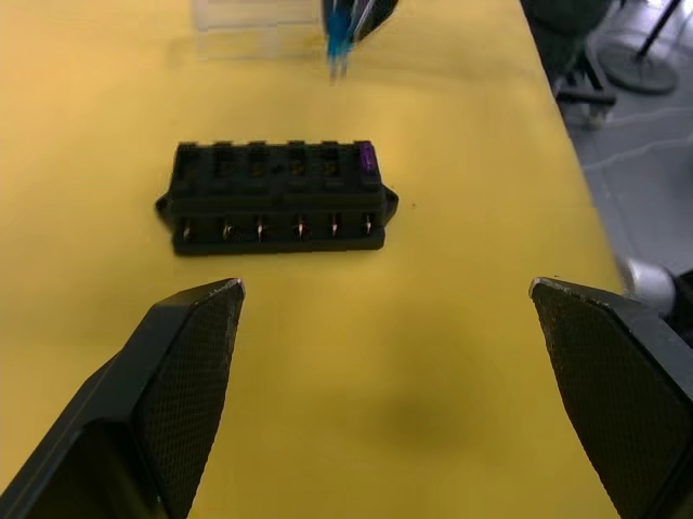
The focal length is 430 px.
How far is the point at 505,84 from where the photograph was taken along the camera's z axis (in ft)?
0.91

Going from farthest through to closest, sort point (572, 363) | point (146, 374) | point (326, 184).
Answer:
point (326, 184) → point (572, 363) → point (146, 374)

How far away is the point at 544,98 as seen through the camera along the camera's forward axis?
0.27m

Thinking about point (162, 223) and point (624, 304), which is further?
point (162, 223)

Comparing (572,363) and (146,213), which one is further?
(146,213)

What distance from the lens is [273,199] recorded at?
6.61 inches

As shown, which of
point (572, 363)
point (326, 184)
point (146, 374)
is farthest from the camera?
point (326, 184)

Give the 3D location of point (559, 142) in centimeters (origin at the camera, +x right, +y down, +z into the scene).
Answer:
(13.2, -6.7, 24.8)

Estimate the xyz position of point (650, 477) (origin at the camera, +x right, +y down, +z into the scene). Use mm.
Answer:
(47, 34, 61)

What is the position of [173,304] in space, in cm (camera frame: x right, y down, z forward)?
(-2.9, 0.9, 7.5)

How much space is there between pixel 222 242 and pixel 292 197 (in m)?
0.04

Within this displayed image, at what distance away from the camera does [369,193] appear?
0.555ft

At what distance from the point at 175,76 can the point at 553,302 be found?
0.25 metres

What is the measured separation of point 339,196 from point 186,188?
0.194ft

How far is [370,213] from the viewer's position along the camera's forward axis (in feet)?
0.58

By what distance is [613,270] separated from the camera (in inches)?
7.34

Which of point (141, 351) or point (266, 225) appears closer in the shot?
point (141, 351)

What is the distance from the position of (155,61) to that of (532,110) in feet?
0.78

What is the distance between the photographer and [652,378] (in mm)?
61

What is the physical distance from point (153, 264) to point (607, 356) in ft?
0.54

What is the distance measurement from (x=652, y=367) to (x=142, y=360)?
0.08 meters

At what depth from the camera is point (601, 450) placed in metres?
0.07

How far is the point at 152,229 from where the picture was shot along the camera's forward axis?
0.620ft
